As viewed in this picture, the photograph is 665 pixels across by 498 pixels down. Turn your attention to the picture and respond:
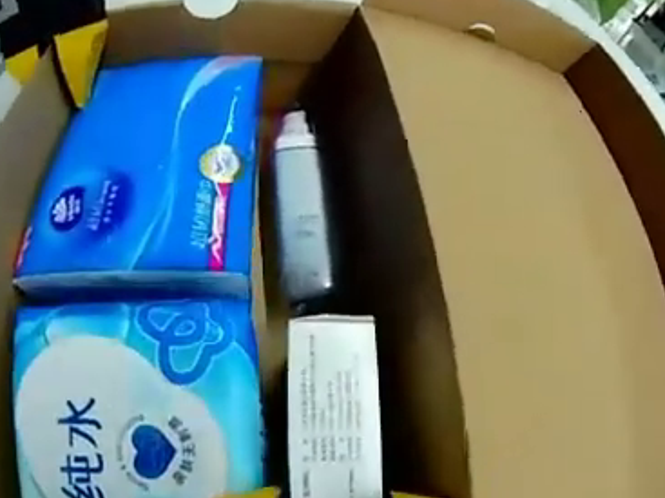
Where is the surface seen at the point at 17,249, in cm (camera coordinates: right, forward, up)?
(-12.7, 11.6, 0.7)

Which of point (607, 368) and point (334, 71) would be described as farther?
point (334, 71)

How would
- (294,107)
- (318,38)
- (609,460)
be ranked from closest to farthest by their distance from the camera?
1. (609,460)
2. (318,38)
3. (294,107)

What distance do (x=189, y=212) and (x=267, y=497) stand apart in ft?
0.322

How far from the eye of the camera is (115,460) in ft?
0.282

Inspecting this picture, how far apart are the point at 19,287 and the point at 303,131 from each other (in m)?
0.157

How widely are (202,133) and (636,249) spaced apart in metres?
0.210

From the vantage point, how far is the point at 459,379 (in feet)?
0.296

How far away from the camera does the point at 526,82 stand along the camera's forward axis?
0.183m

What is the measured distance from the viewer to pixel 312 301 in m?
0.158

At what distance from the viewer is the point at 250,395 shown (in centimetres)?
11.7

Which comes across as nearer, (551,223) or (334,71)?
(551,223)

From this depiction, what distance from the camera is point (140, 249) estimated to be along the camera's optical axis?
12.1 centimetres

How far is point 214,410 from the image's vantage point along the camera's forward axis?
0.105m

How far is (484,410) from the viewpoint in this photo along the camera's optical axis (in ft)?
0.289

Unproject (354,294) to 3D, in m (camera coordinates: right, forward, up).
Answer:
(0.009, 0.159, -0.019)

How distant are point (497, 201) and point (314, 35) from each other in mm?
134

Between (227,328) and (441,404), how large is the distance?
0.241ft

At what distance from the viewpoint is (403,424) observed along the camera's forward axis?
11.1 cm

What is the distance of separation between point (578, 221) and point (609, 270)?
0.081ft

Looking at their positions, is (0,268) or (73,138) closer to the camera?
(0,268)

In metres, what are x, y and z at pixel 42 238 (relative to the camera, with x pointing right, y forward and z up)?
(-0.112, 0.118, 0.010)

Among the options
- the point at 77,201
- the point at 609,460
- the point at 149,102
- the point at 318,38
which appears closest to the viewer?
the point at 609,460
